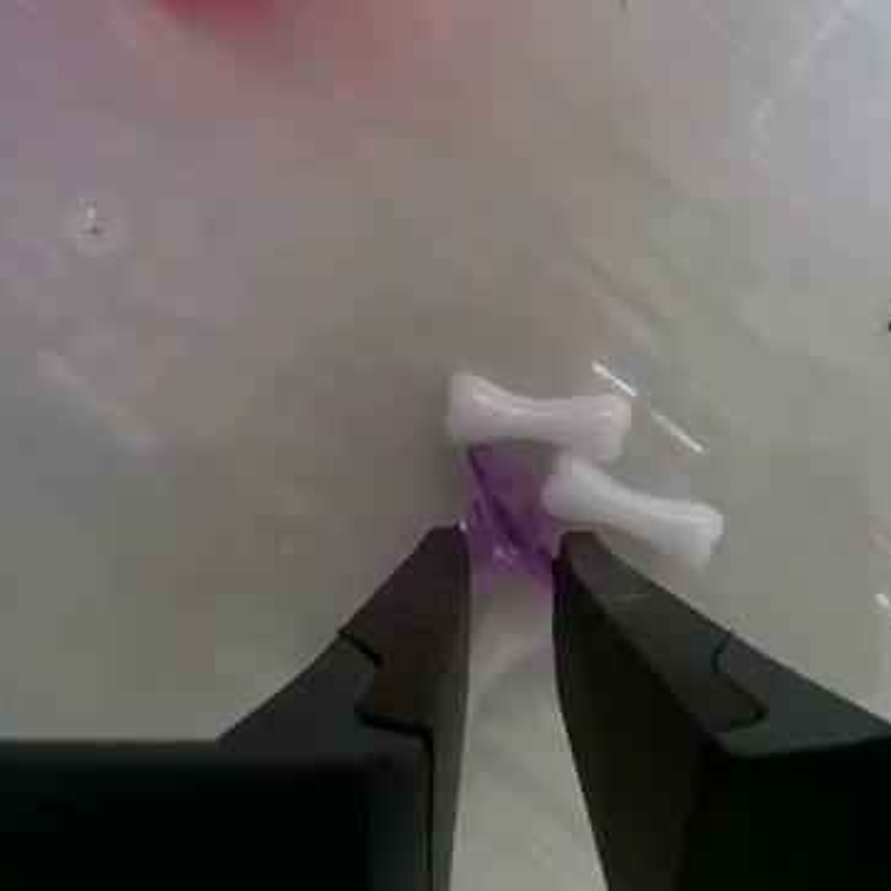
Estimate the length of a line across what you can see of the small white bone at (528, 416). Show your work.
Physical size ≈ 2.5 cm
Opposite edges: (448, 405), (625, 431)
Size in pixels = √((625 - 448)² + (431 - 405)²) = 179 px
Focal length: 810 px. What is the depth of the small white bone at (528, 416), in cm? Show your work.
Distance from the camera = focal length · physical size / size in pixels = 810 · 2.5 / 179 = 11.3 cm
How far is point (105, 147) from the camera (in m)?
0.114
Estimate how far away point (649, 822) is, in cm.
7.2
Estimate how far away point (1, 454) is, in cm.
11.7
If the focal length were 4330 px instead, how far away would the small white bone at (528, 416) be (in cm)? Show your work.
Distance from the camera = focal length · physical size / size in pixels = 4330 · 2.5 / 179 = 60.5 cm
